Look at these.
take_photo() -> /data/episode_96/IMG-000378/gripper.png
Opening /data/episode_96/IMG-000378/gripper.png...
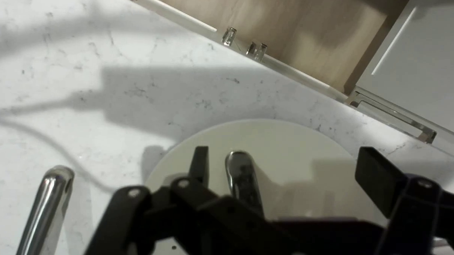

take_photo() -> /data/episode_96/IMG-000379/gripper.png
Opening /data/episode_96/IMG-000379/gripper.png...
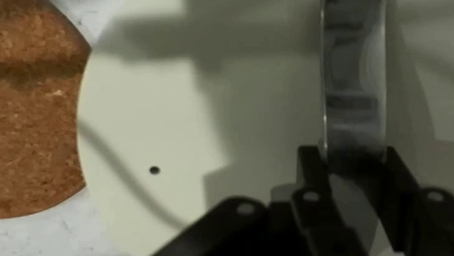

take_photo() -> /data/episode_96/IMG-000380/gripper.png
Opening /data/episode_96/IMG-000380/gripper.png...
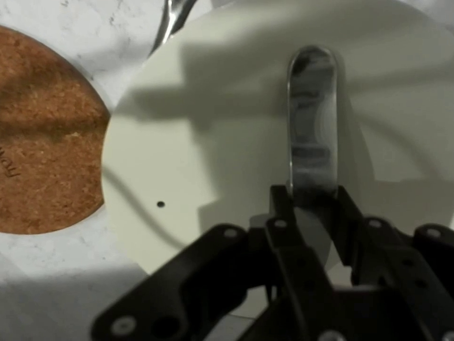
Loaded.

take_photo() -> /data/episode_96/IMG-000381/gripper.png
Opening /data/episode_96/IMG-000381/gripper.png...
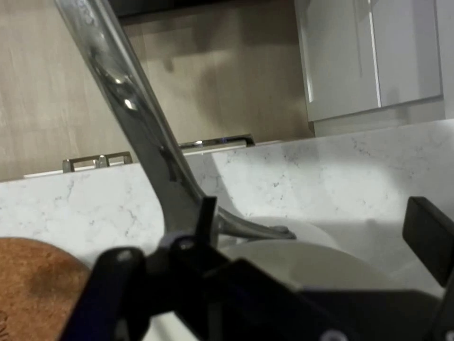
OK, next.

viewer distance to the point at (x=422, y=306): 0.09 m
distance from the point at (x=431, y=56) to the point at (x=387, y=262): 0.22 m
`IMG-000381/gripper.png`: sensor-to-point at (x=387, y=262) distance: 0.30 m
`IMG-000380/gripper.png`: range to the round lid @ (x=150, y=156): 0.17 m
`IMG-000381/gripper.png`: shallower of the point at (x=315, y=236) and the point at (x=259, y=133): the point at (x=315, y=236)
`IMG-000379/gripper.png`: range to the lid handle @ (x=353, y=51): 0.15 m
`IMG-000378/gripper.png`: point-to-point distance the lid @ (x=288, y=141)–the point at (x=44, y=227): 0.20 m
